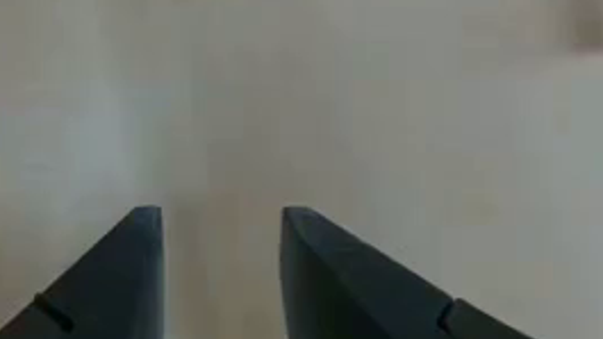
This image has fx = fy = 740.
Input: Point column 128, row 192 is how far from point column 1, row 290?
[1] 6.1 cm
[2] 2.9 cm
Output: 2
Input: Point column 403, row 326 is how far from point column 542, row 144?
[1] 47.4 cm
[2] 7.8 cm
[3] 14.3 cm
[4] 26.0 cm
Output: 2
Input: Point column 221, row 1 is how far from point column 572, row 169?
[1] 3.8 cm
[2] 6.9 cm
Output: 2
Input: Tell me how far into the scene point column 403, row 326 sits, measured from the camera.
[1] 3.7 cm
[2] 7.3 cm
Output: 2
Input: depth of point column 1, row 290
[1] 24.3 cm
[2] 12.8 cm
[3] 6.8 cm
Output: 2
Input: Give the depth of point column 128, row 192 relative to the camera.
[1] 13.2 cm
[2] 8.4 cm
Output: 1
Input: distance from camera to point column 542, row 144?
[1] 5.0 cm
[2] 8.4 cm
[3] 24.0 cm
[4] 14.2 cm
Output: 4
Input: Checking: how far is point column 447, row 203 from my camera right now?
[1] 13.9 cm
[2] 7.4 cm
Output: 1
